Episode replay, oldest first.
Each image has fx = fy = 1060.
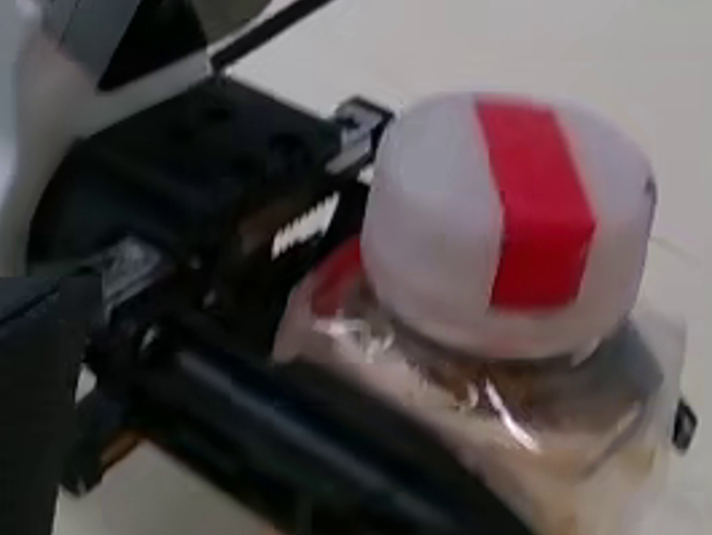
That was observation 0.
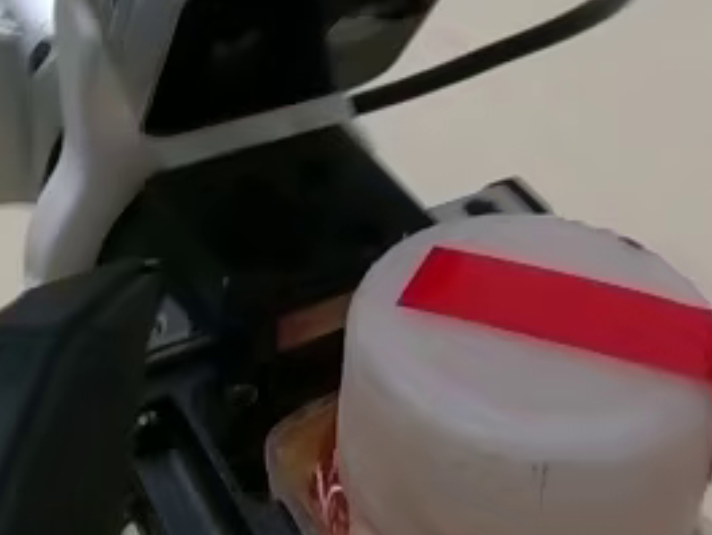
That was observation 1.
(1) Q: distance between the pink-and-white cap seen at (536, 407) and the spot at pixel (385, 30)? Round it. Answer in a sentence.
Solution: The vector from the pink-and-white cap seen at (536, 407) to the spot at pixel (385, 30) has a length of 7 cm.
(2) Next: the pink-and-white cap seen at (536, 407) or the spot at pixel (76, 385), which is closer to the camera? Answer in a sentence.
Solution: For the pink-and-white cap seen at (536, 407) versus the spot at pixel (76, 385), closer to the camera is the spot at pixel (76, 385).
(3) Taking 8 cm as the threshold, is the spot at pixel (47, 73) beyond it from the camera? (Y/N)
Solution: Y
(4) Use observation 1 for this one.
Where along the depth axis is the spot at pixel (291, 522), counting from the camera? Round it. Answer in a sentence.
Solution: The camera sees the spot at pixel (291, 522) at a depth of 13 cm.
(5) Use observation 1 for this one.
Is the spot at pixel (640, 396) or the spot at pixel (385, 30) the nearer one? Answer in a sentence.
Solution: Of the spot at pixel (640, 396) and the spot at pixel (385, 30), the shallower in depth is the spot at pixel (640, 396).
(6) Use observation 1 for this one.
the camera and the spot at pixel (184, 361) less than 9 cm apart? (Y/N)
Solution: N
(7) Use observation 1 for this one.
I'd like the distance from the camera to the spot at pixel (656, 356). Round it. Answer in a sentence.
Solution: The camera is separated from the spot at pixel (656, 356) by 10 cm.
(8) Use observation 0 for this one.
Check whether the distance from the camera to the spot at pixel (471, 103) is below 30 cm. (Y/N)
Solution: Y
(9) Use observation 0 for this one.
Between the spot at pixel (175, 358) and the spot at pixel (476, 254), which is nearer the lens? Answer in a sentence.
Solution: Of the spot at pixel (476, 254) and the spot at pixel (175, 358), the lower depth value goes to the spot at pixel (476, 254).
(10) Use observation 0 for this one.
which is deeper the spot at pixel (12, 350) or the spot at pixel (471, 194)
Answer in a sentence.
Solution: In terms of distance to the camera, between the spot at pixel (12, 350) and the spot at pixel (471, 194) the larger belongs to the spot at pixel (471, 194).
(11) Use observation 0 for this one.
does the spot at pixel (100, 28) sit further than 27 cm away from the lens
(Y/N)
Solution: N
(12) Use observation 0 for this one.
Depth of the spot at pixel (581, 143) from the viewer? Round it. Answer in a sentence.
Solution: The spot at pixel (581, 143) sits 15 cm from the camera.
